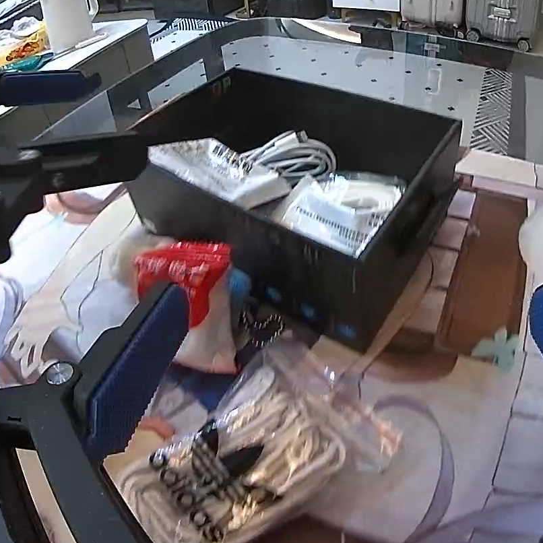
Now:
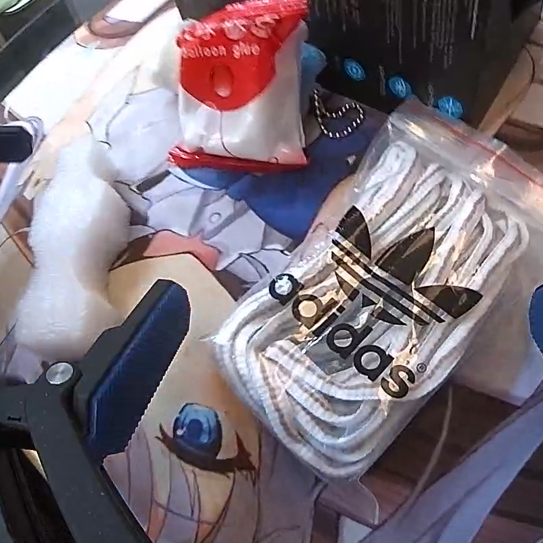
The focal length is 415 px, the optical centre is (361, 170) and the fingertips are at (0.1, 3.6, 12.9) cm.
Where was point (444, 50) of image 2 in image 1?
[335, 296]
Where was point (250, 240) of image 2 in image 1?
[196, 424]
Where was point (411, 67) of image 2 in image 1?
[314, 301]
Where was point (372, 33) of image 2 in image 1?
[284, 274]
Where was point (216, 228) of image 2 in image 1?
[172, 411]
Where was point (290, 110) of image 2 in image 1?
[224, 329]
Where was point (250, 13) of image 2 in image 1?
[189, 258]
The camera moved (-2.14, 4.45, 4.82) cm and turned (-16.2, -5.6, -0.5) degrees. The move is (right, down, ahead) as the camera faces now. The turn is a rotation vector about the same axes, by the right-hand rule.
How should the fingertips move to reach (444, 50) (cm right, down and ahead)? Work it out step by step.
Same point in image 1: (335, 296)
Lens distortion: too large to triangulate
Depth: about 13.3 cm
Right of the camera: about 2.8 cm
Down from the camera: about -4.0 cm
Offset = (right, down, depth) - fingertips = (2.8, -4.0, 13.3) - (0.1, 3.6, 12.9) = (2.7, -7.6, 0.4) cm
Between the fingers? no
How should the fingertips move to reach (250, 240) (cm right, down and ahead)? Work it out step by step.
Same point in image 1: (196, 424)
Lens distortion: too large to triangulate
Depth: about 14.4 cm
Right of the camera: about -4.0 cm
Down from the camera: about 2.5 cm
Offset = (right, down, depth) - fingertips = (-4.0, 2.5, 14.4) - (0.1, 3.6, 12.9) = (-4.1, -1.1, 1.5) cm
Between the fingers? no
